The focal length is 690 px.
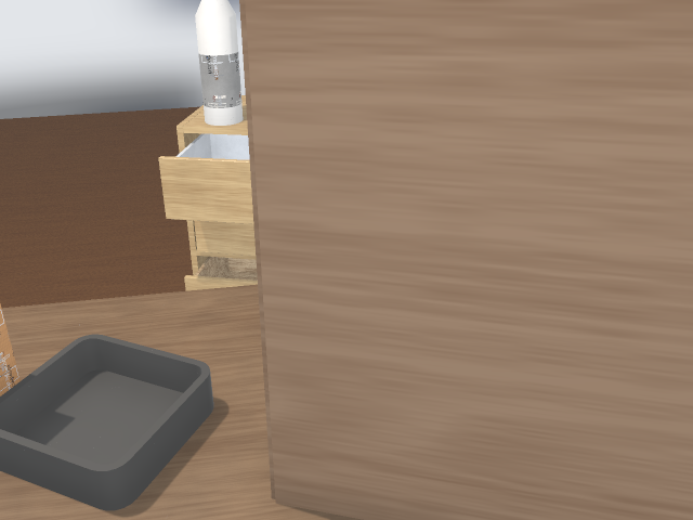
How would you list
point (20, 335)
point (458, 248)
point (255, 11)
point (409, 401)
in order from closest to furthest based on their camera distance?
point (255, 11), point (458, 248), point (409, 401), point (20, 335)

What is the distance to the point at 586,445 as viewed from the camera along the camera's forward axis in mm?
430

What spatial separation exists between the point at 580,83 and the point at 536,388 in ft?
0.590

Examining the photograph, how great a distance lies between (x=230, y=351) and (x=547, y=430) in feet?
1.139

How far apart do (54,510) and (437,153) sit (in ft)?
1.251

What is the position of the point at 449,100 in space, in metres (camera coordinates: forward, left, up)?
(0.353, -0.052, 0.080)

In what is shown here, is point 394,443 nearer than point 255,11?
No

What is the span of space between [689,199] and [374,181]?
0.156 metres

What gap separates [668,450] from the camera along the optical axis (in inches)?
16.51

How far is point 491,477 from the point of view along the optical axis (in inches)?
17.99

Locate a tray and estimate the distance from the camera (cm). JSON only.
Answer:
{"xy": [97, 419], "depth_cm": 58.6}

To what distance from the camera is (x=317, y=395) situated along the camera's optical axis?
457 mm

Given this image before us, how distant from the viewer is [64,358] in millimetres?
611

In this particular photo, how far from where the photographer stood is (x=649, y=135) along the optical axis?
342 mm

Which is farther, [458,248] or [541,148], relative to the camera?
[458,248]

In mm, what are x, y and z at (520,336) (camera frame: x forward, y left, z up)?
(405, -100, -44)

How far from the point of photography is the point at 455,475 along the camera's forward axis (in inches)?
18.21

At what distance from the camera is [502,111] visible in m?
0.350
